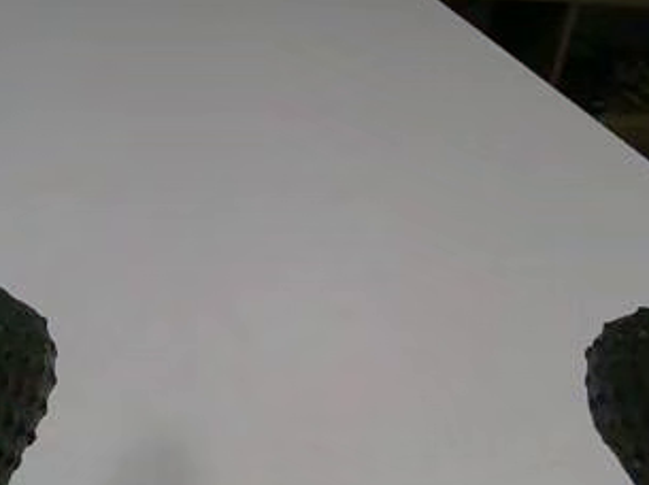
Say whether the spot at pixel (309, 364) is located less than 400 millimeters from the camera that shot this. True or false?
true
Measure how far the spot at pixel (603, 356) and the spot at pixel (220, 456) are from each other.
roughly 128 millimeters
Which one is closer to the lens, the spot at pixel (220, 456) or the spot at pixel (303, 118), in this image?
the spot at pixel (220, 456)
What's the camera depth reading for the spot at pixel (437, 318)?
roughly 277 millimeters
Depth-wise, the spot at pixel (284, 111) or the spot at pixel (603, 356): which comes first?
the spot at pixel (603, 356)
